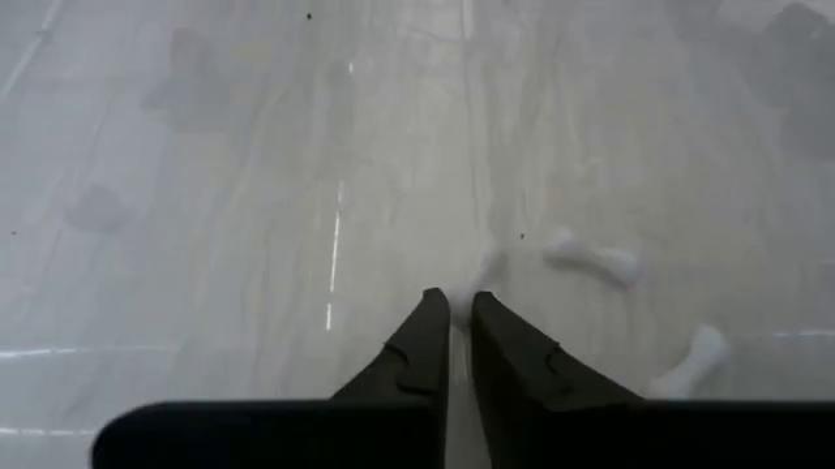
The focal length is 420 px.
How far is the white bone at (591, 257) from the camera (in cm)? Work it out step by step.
Real span: about 2.5 cm
Edges: (550, 243), (640, 274)
Span in pixels = sqrt((640 - 550)^2 + (274 - 243)^2) = 95 px
Distance = focal length * real span / span in pixels = 420 * 2.5 / 95 = 11.1 cm
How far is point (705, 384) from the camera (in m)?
0.102
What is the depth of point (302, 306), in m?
0.111
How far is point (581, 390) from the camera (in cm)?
6.0
